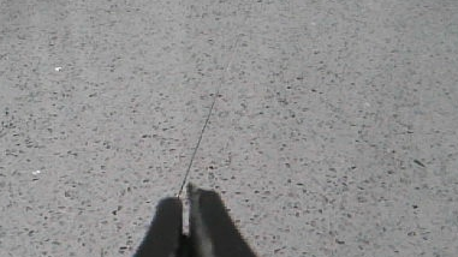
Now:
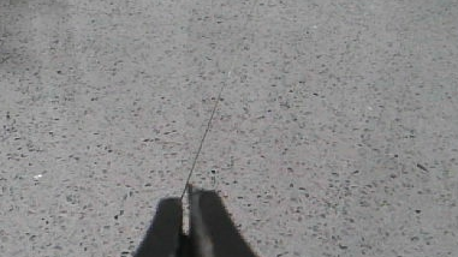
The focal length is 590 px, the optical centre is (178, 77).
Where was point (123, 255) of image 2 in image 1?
[121, 250]
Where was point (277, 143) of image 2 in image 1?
[275, 139]
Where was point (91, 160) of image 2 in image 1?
[90, 156]
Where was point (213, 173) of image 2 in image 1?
[211, 169]
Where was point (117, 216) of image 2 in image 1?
[115, 212]
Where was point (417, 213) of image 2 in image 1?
[414, 208]
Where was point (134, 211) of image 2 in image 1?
[132, 207]
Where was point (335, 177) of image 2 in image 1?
[333, 172]
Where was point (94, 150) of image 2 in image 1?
[92, 146]
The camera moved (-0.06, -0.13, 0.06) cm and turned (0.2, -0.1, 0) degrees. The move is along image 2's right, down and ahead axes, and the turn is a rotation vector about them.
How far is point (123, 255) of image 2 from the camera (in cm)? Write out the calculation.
Match in image 1: (121, 250)
Lens distortion: small
Corrected for the turn = (121, 250) rotated by (-0.2, 0.1, 0) degrees = (122, 252)
Parallax in y = 252 - 255 = -3 px, too small to triangulate
Depth by eye: about 28.5 cm
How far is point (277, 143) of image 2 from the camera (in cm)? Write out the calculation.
Match in image 1: (275, 139)
Lens distortion: small
Corrected for the turn = (275, 139) rotated by (-0.2, 0.1, 0) degrees = (276, 141)
Parallax in y = 141 - 143 = -2 px, too small to triangulate
Depth by eye: about 34.8 cm
